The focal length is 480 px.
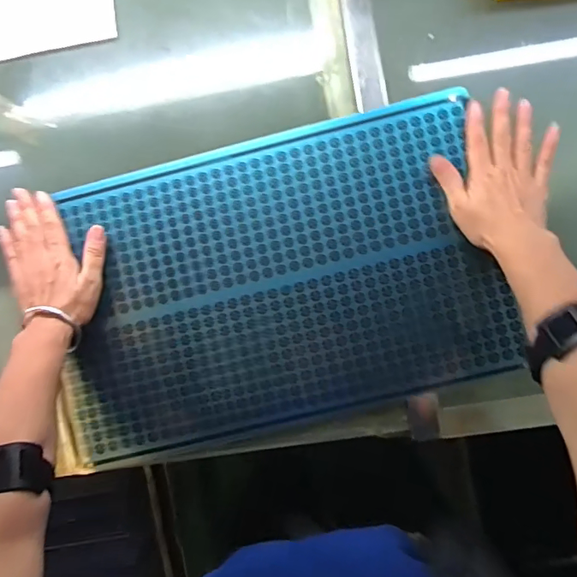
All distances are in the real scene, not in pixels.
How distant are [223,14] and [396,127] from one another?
237 millimetres

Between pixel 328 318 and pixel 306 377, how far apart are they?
0.217ft

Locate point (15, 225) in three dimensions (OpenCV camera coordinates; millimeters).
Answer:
(-299, -69, 523)

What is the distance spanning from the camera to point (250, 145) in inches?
20.47

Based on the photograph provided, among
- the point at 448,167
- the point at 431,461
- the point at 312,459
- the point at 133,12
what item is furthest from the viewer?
the point at 312,459

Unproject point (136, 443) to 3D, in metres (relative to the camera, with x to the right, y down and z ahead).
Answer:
(-0.165, 0.168, 0.527)

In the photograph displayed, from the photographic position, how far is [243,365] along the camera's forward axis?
518 mm

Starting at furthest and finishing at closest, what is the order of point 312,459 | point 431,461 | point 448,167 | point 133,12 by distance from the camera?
point 312,459 → point 431,461 → point 133,12 → point 448,167

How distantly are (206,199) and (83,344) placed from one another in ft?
0.692

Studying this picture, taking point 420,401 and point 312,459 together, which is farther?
point 312,459

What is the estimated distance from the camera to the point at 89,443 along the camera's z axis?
1.729ft

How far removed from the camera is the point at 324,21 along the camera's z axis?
523 mm

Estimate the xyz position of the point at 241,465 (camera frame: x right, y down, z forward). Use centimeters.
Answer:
(-12.5, 47.2, 129.8)

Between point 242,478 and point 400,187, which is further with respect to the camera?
point 242,478

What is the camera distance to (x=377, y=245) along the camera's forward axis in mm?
507

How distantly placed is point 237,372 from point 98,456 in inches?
7.01

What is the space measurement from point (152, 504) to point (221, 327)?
0.748m

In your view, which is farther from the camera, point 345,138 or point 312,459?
point 312,459

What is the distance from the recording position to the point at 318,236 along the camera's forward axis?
510 millimetres

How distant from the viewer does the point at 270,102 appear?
531 millimetres

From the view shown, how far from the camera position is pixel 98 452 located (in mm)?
527

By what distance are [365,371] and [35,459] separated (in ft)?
1.027

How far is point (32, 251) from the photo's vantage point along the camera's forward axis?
0.518m
